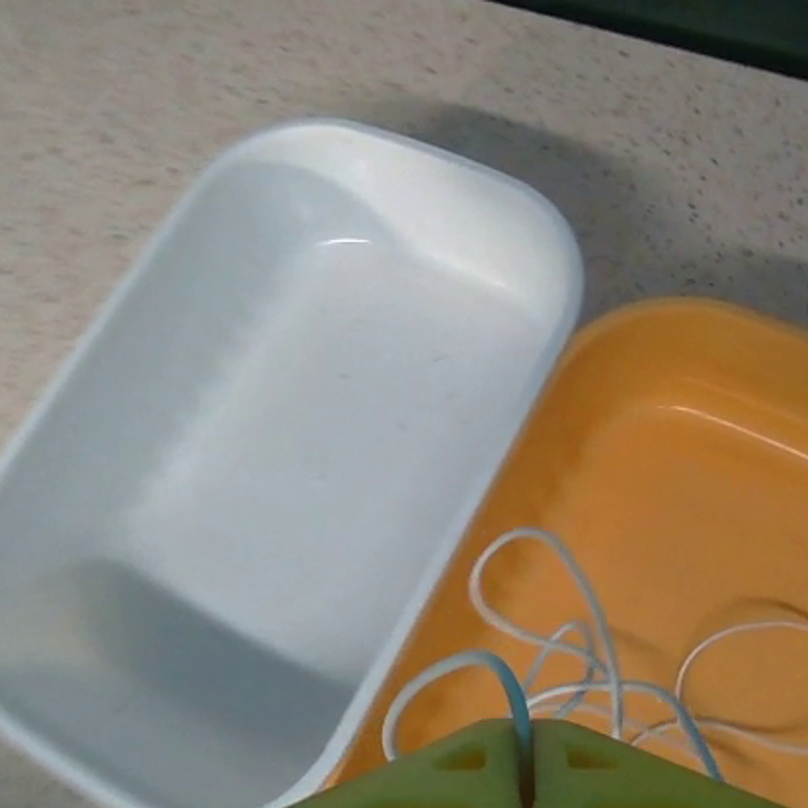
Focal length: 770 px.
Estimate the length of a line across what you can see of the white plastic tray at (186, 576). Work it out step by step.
Real size ≈ 24.5 cm
Opposite edges: (71, 780), (420, 145)
Size in pixels = sqrt((420 - 71)^2 + (780 - 145)^2) = 725 px
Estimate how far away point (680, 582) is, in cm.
29.0
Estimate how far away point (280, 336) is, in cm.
34.0
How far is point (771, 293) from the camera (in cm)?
32.6
